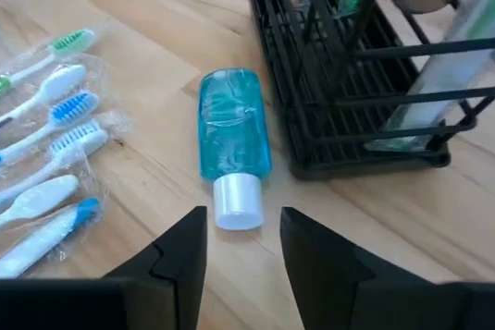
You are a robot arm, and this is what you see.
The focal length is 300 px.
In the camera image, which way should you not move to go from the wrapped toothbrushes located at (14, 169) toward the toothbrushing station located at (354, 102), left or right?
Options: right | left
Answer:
left
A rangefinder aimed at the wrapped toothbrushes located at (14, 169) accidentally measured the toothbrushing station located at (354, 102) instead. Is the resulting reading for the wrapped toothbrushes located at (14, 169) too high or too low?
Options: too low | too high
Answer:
too low
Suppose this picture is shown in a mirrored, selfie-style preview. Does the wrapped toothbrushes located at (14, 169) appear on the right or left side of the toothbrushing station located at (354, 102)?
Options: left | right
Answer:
right
